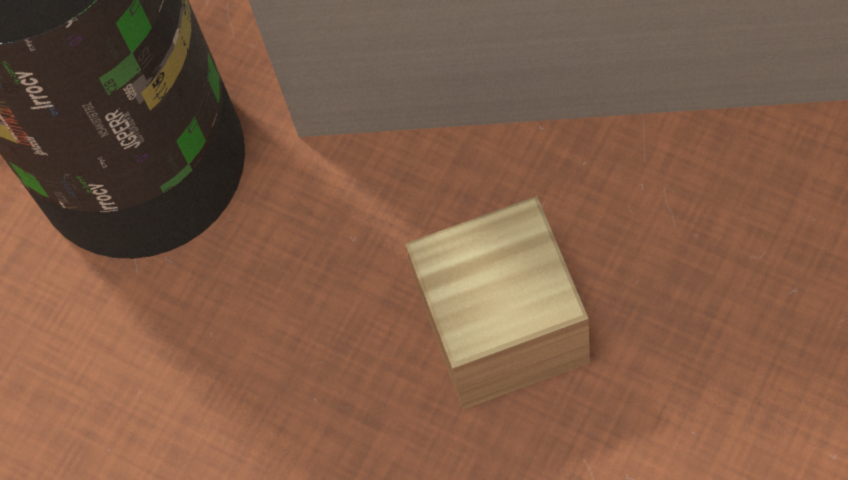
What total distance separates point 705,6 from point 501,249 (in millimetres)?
98

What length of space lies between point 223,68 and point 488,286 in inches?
5.90

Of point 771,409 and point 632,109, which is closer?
point 771,409

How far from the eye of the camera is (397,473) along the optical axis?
56.4cm

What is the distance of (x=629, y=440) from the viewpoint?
561 millimetres

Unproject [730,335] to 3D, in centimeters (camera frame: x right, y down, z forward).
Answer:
(10.0, 3.1, 57.1)

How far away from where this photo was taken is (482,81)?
0.58 meters

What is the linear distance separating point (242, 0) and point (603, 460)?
8.52 inches

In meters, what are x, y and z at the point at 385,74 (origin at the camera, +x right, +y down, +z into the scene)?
(-0.013, -0.054, 0.575)

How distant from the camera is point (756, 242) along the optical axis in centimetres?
58.3

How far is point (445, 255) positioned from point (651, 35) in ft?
0.32

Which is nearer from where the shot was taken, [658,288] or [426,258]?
[426,258]

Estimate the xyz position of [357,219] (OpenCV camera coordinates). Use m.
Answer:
(-0.023, -0.007, 0.601)

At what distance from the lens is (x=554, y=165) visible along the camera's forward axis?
0.60 metres

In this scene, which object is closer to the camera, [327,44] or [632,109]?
[327,44]

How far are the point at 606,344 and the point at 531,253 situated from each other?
52 mm

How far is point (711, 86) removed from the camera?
23.17 inches

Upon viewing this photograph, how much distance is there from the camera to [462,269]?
1.777 ft

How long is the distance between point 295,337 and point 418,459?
0.06 meters

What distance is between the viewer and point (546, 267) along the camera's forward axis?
0.54 metres

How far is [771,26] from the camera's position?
0.55m
